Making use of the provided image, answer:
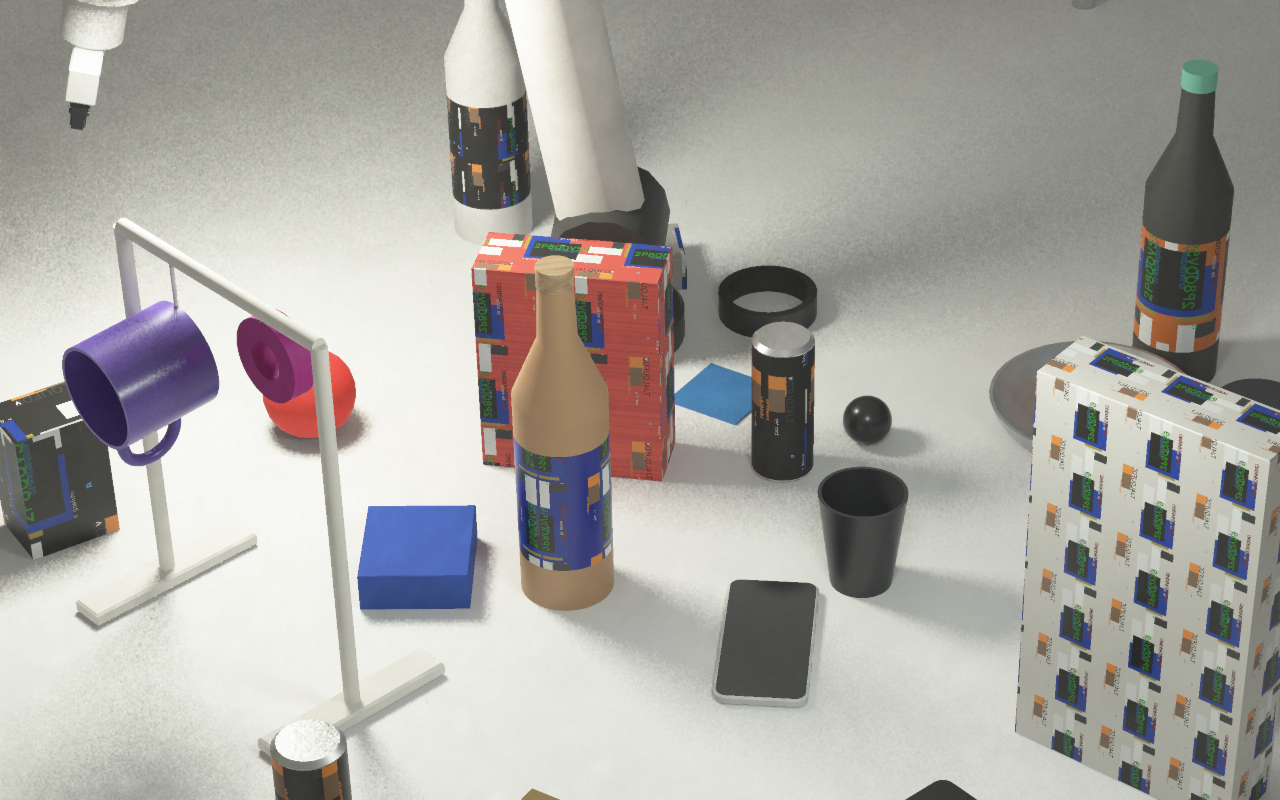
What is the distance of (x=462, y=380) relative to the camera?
2.71 meters

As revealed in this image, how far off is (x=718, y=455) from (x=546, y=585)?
25.8 centimetres

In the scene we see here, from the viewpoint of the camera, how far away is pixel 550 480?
234.7 centimetres

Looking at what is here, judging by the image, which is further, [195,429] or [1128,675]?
[195,429]

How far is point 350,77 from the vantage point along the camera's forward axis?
3.21 metres

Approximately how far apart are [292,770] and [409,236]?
95.6 cm

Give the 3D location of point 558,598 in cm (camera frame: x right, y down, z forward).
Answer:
(-6.5, 16.0, 241.0)

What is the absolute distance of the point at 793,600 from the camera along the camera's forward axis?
2408 millimetres

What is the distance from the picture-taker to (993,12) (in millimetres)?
3306

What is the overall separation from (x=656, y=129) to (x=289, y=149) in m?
0.38

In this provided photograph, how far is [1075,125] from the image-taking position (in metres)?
3.08

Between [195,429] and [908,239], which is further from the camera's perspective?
[908,239]

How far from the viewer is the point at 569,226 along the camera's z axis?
8.665 ft

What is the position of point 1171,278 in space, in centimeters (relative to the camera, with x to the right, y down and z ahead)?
(46.2, -10.6, 260.6)

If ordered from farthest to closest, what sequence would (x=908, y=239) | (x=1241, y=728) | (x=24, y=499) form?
(x=908, y=239)
(x=24, y=499)
(x=1241, y=728)

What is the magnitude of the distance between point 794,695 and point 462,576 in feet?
0.95

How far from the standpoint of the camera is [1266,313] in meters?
2.77
